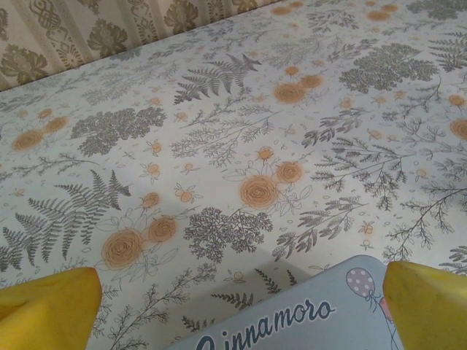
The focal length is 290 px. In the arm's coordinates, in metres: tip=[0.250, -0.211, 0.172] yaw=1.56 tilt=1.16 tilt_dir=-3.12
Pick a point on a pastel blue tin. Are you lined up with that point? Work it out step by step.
Pastel blue tin: pixel (292, 321)
Going straight down, the gripper lands at: (250, 333)
Gap right in the picture ≈ 0.023 m
Gap up in the picture ≈ 0.005 m
Picture right, in the arm's axes = (cos(yaw), sin(yaw)) = (cos(1.56), sin(1.56)) = (0.011, 1.000)
Picture up, in the arm's axes = (-sin(yaw), cos(yaw)) = (-1.000, 0.011)
Move = gap right × picture right + gap up × picture up = 0.023 × (0.011, 1.000) + 0.005 × (-1.000, 0.011) = (-0.005, 0.023) m
New position = tip + move = (0.250, -0.211) + (-0.005, 0.023) = (0.245, -0.188) m
Distance to move = √((-0.005)² + 0.023²) = 0.024 m
Lined up (within 0.02 m)? 0.024 ≥ 0.02, so no
